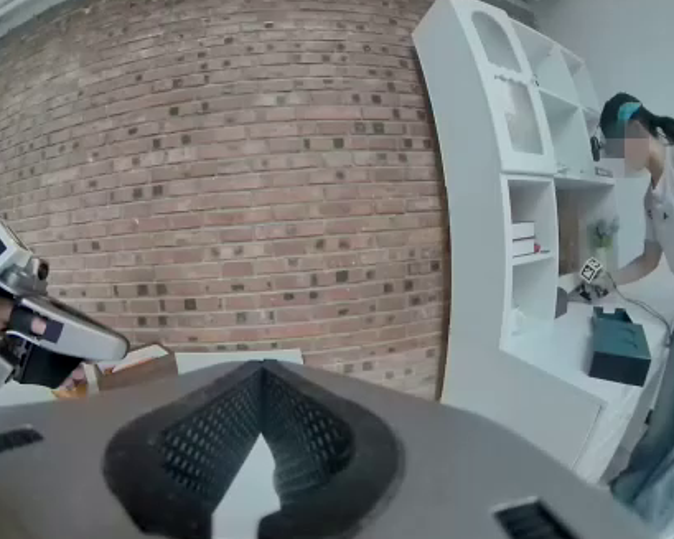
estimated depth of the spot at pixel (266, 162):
77.3 centimeters.
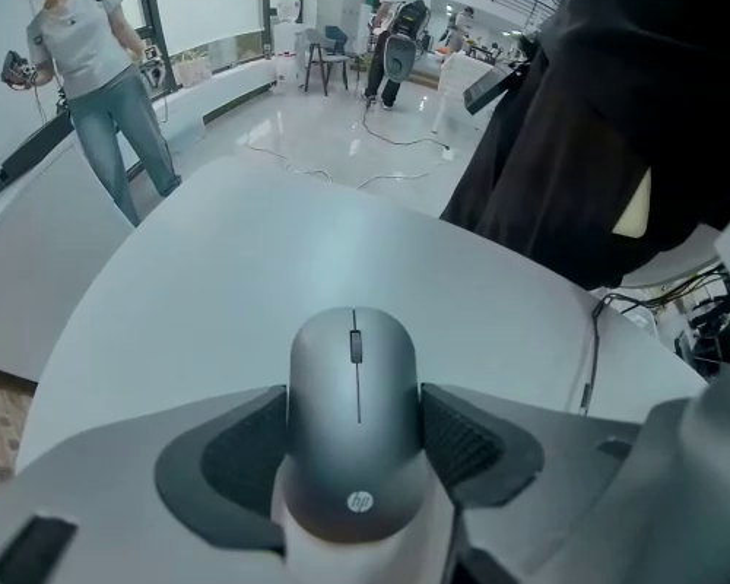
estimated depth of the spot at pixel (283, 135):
157.4 centimeters.
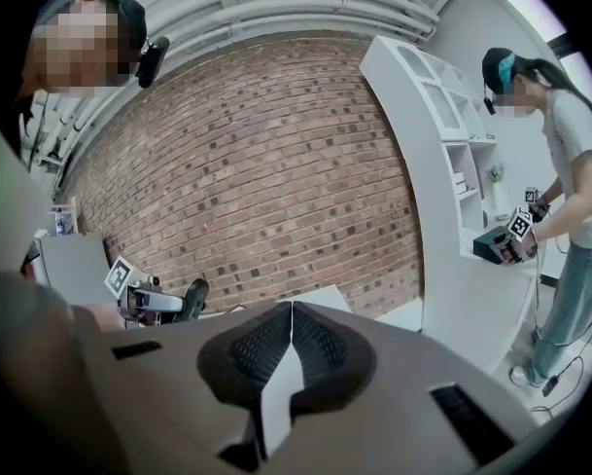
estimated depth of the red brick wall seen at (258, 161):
66.5 centimeters.
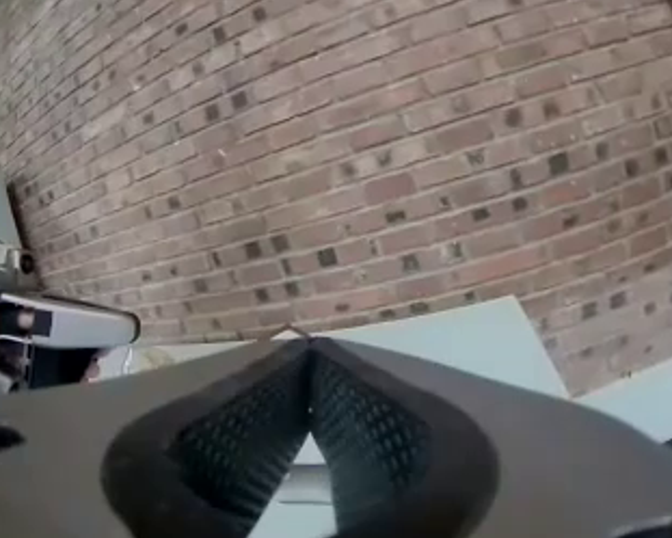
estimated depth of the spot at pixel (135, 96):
71.5 centimeters.
